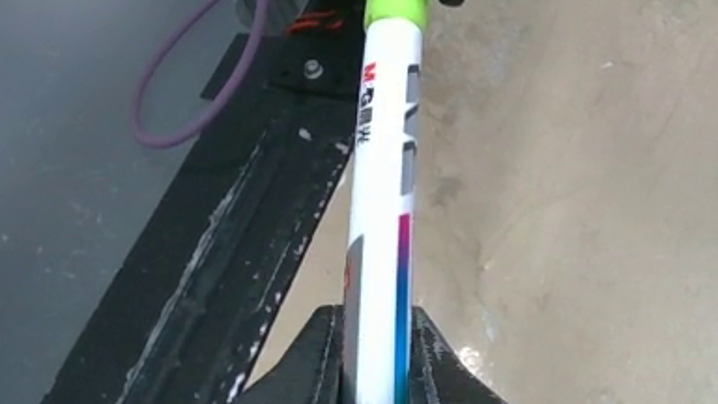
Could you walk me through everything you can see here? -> A white marker-like tube with a bright green end, printed lettering and a blue and magenta stripe runs up the middle of the view, with dark gripper fingers on either side of it at the bottom. To the left are a scuffed black bar, a grey surface and a loop of purple cord. A worn, pale brownish floor fills the right side.
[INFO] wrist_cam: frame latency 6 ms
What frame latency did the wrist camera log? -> 6 ms
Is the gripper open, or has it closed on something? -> It looks closed around the white tube.
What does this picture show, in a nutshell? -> It shows a gripper holding a white, marker-like tube with a green end above a pale, worn floor beside a scuffed black bar.
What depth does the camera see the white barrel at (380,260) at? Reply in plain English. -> The range from the camera to the white barrel at (380,260) is 0.108 m.
